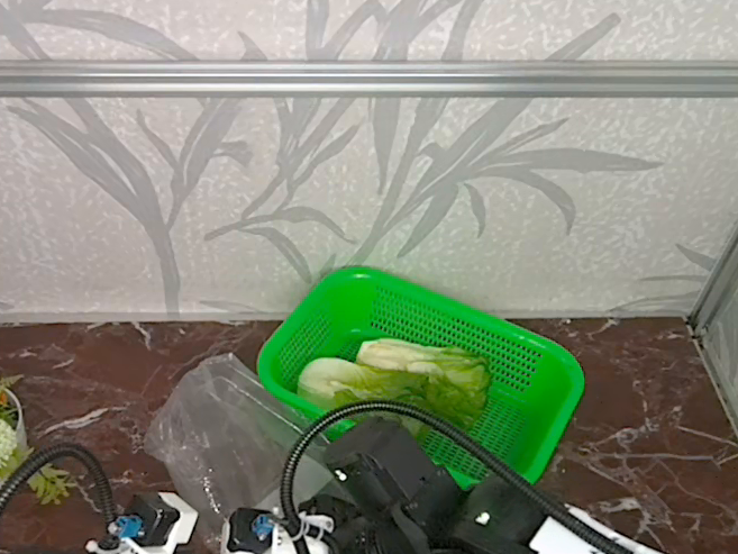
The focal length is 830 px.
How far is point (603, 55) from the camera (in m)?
0.964
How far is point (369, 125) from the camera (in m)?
1.032
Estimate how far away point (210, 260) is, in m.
1.191
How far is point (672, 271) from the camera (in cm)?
121.2
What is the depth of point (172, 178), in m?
1.087
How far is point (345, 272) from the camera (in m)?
1.193
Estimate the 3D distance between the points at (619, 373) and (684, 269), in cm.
19.7
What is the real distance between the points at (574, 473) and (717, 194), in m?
0.429
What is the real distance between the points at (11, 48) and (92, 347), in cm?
42.0
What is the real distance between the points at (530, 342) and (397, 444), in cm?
55.2
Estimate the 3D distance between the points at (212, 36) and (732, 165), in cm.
69.1
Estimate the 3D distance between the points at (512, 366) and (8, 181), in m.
0.714
